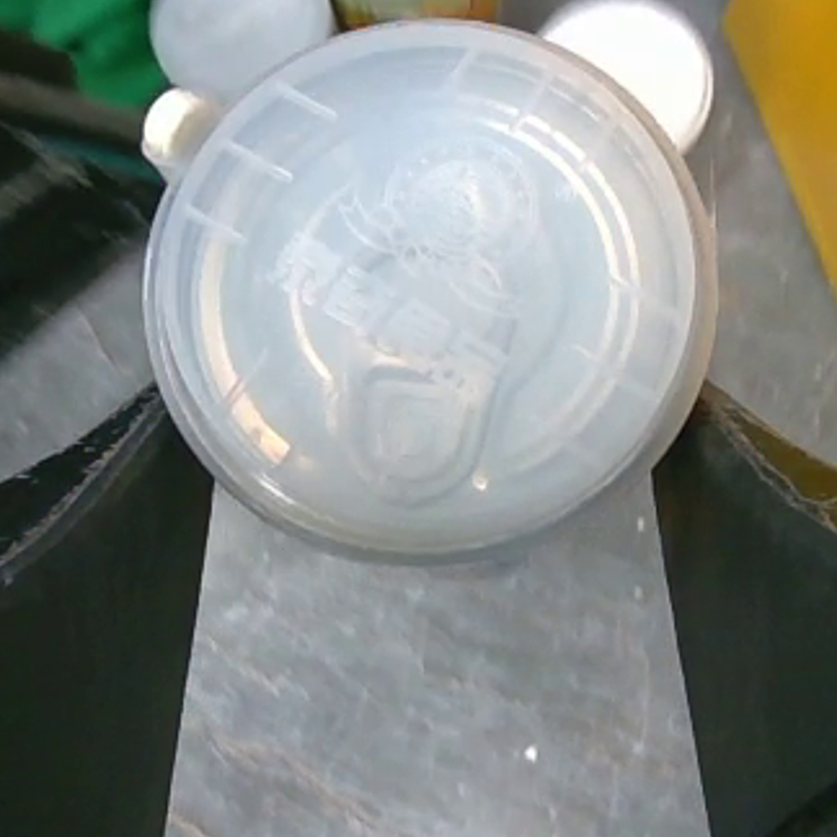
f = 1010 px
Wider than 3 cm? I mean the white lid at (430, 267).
yes
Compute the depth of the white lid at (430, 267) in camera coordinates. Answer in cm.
Around 11.4 cm.
